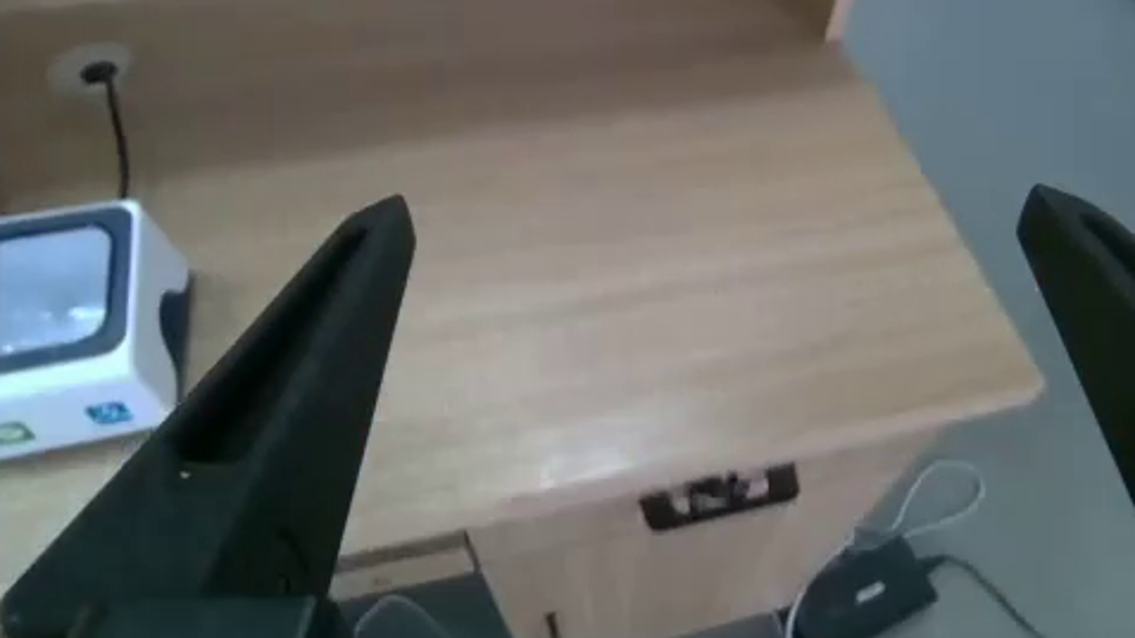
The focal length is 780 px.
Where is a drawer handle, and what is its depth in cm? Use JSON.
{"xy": [736, 493], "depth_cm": 51.1}
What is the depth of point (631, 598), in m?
0.769
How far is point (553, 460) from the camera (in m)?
0.426
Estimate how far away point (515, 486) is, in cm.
41.5
